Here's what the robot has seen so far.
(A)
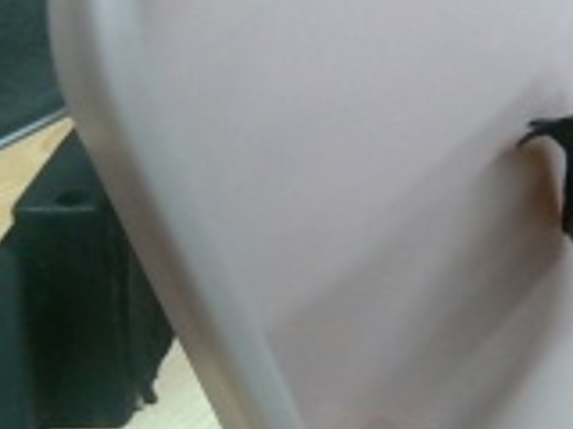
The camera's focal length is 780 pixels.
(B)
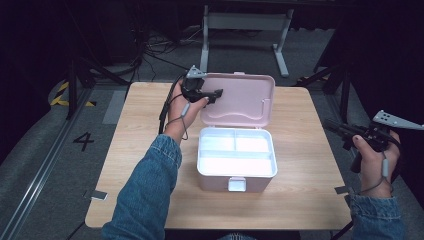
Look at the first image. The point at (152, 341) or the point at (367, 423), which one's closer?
Between the point at (367, 423) and the point at (152, 341), the one that comes first in depth is the point at (152, 341).
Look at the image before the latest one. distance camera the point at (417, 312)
The camera depth at the point at (417, 312) is 11.8 cm.
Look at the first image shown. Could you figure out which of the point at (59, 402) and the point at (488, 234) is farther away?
Ranking the point at (59, 402) and the point at (488, 234) by depth, the farther comes out as the point at (488, 234).
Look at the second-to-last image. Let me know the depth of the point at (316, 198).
The distance from the camera to the point at (316, 198) is 10.2 cm.
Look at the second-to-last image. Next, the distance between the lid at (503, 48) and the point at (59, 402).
Between the lid at (503, 48) and the point at (59, 402), the distance is 8.8 cm.
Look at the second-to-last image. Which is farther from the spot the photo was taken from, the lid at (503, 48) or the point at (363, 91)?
Of the lid at (503, 48) and the point at (363, 91), the one with the larger depth is the lid at (503, 48).
